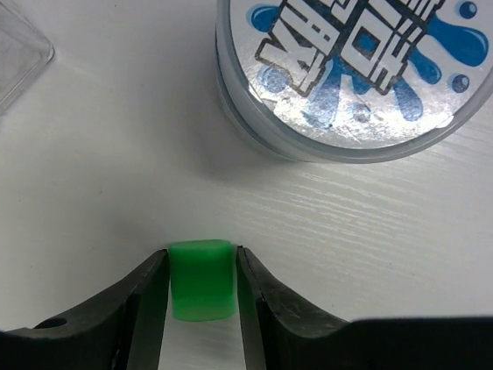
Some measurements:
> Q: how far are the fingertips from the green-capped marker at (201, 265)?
0.6 cm
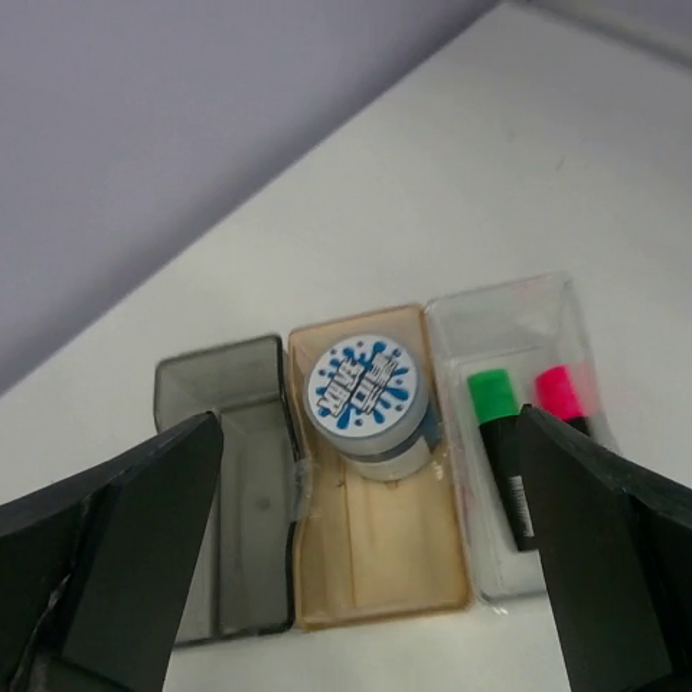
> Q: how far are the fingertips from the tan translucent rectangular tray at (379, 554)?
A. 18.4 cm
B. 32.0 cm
A
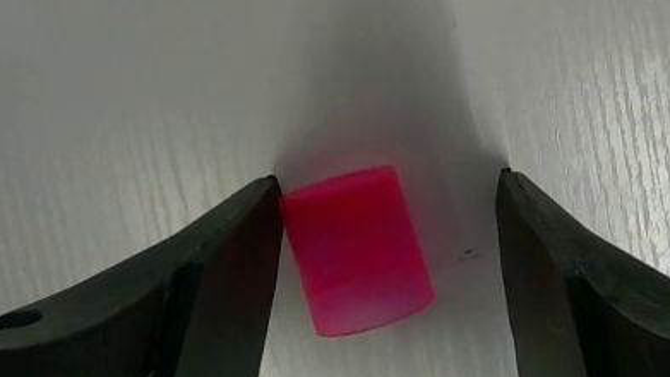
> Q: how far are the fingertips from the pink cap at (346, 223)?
1.3 cm
